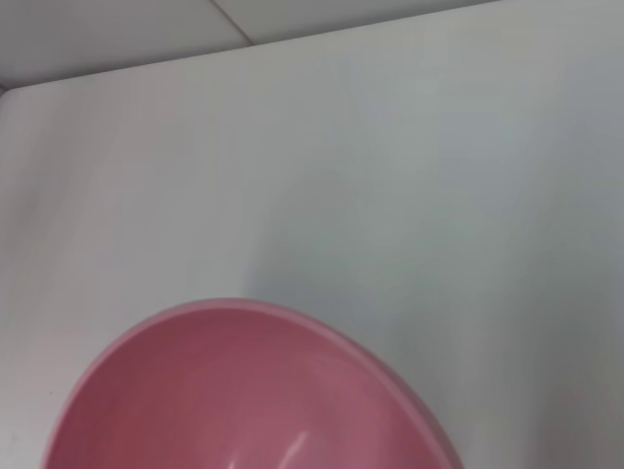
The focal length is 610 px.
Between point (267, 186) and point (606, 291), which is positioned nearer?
point (606, 291)

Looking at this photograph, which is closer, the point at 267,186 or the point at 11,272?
the point at 267,186

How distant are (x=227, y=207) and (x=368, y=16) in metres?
0.168

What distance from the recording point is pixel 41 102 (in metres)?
0.607

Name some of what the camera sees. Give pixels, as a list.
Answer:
- bowl (242, 392)

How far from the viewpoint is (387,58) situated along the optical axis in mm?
411

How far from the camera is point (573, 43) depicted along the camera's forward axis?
36.0 cm

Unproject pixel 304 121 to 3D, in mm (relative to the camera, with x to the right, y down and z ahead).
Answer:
(-5, -78, 425)

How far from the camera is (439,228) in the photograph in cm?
35.9

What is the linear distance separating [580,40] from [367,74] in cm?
12.9

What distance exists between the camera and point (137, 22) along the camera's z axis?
512mm

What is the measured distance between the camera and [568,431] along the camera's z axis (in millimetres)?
307

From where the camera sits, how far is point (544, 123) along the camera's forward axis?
35.3cm

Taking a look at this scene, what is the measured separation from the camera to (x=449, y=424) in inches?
12.91

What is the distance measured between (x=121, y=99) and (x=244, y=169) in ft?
0.568

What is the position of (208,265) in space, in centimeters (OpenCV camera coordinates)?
(-7.1, 2.1, 41.9)

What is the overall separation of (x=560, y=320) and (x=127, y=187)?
13.09 inches

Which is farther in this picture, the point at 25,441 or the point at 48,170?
the point at 48,170
